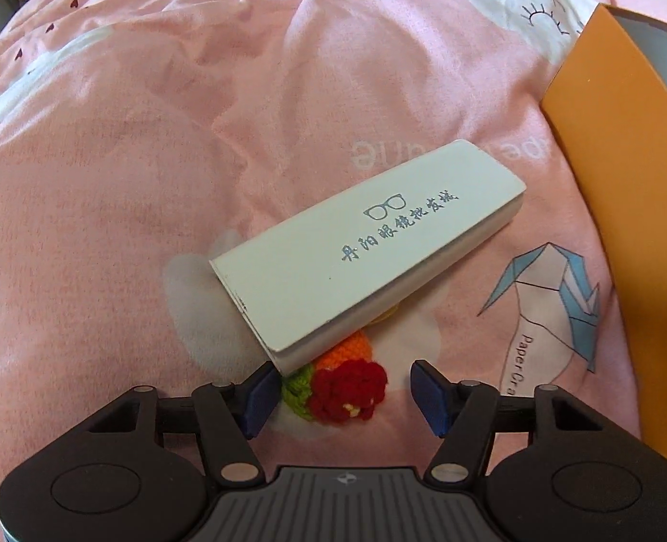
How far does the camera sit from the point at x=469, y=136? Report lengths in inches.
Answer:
8.2
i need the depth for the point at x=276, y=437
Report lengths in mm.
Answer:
145
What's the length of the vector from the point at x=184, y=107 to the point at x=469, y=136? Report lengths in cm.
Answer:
17.5
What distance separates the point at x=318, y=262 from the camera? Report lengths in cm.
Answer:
14.0
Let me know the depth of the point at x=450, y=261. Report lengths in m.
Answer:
0.161
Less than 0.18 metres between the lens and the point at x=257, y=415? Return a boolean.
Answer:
True
